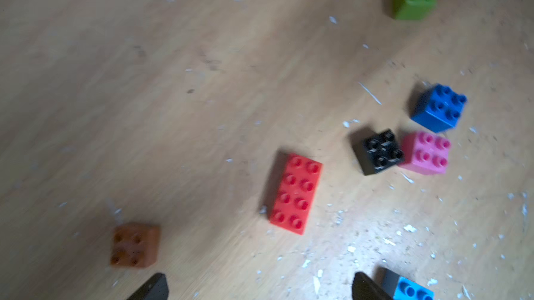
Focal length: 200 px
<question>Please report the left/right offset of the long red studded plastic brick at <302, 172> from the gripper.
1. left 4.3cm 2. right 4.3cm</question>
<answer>2</answer>
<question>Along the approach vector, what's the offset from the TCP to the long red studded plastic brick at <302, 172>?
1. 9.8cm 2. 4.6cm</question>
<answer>1</answer>
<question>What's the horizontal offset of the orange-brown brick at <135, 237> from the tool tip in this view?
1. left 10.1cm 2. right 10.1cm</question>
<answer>1</answer>
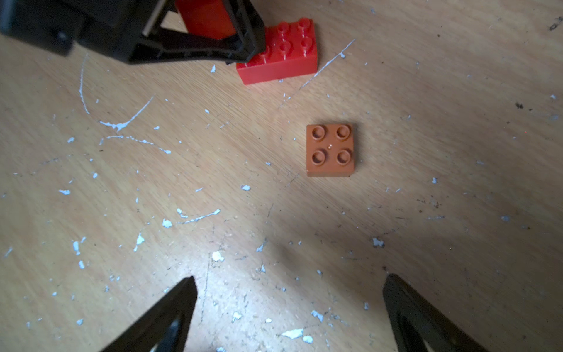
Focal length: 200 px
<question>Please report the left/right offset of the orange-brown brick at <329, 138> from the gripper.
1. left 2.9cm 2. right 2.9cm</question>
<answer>2</answer>
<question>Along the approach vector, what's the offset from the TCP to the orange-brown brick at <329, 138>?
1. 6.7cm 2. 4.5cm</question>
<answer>1</answer>
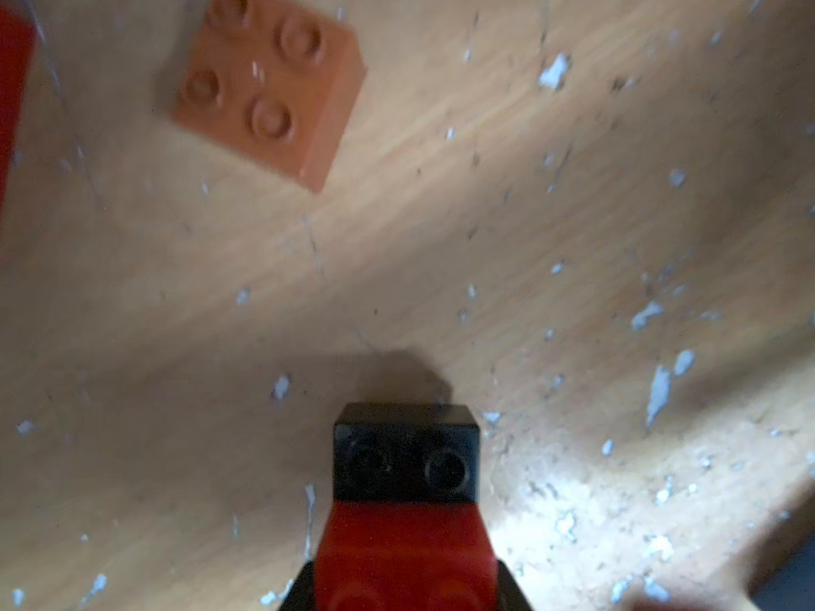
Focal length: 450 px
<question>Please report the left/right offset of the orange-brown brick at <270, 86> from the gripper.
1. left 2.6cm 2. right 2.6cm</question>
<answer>1</answer>
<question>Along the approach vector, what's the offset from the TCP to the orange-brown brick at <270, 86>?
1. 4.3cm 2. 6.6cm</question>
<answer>1</answer>
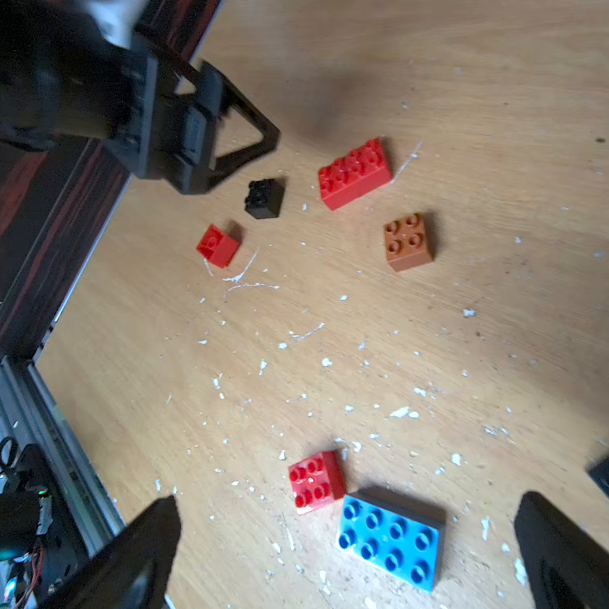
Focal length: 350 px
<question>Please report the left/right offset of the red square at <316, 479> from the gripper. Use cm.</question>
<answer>left 1.7cm</answer>
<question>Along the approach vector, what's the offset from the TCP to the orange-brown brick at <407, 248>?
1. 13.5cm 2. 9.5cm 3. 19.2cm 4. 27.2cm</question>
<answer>3</answer>
